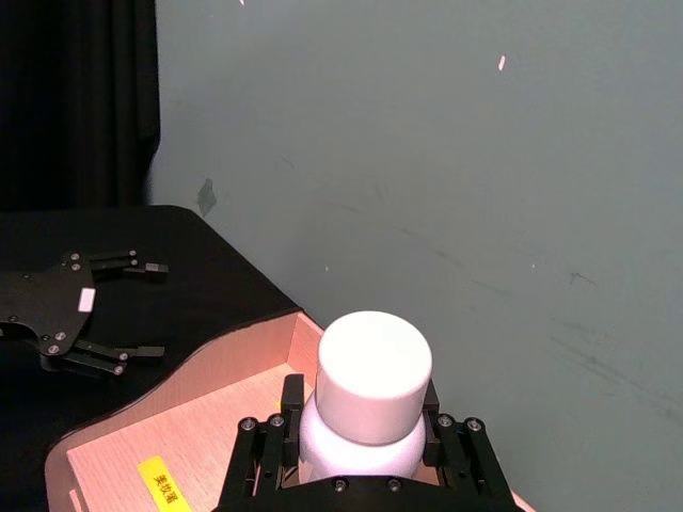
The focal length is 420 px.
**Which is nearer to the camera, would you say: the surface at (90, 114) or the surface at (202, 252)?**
the surface at (202, 252)

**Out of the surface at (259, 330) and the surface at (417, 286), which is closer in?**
the surface at (259, 330)

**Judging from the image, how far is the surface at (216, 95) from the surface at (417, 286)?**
19.1 inches

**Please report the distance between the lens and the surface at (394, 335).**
5.2 inches

